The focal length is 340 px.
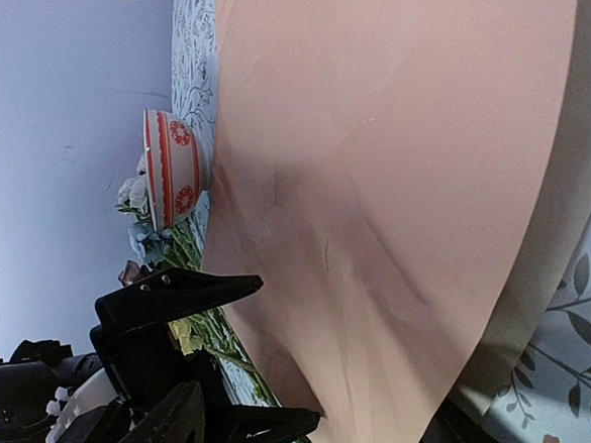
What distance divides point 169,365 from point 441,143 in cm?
18.6

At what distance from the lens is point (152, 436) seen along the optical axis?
0.207ft

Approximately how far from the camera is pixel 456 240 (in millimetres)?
83

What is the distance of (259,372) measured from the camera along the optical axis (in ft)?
0.848

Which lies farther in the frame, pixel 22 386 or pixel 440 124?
pixel 22 386

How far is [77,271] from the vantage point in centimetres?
61.4

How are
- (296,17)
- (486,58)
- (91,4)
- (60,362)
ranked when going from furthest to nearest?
(91,4), (60,362), (296,17), (486,58)

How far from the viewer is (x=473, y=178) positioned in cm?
7.5

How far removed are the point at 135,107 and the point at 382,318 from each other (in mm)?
617

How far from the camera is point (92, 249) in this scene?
2.028 ft

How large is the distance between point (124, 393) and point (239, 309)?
12.5 cm

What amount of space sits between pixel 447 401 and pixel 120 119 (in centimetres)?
65.8

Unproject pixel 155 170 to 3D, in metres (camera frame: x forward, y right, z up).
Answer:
(0.247, -0.107, 0.039)

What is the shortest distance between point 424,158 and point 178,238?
40.3 centimetres

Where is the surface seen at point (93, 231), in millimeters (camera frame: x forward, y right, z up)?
(609, -404, -20)

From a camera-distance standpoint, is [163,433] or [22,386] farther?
[22,386]

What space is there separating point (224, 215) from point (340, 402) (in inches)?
7.26

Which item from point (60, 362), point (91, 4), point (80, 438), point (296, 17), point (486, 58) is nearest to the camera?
point (486, 58)

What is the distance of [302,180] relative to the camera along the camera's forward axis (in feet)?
0.505

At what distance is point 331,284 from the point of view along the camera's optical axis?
0.143 metres

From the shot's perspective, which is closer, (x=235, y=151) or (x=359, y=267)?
(x=359, y=267)

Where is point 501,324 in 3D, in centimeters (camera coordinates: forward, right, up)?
(7.1, 5.0, -2.5)

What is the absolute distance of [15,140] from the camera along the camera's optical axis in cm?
48.0
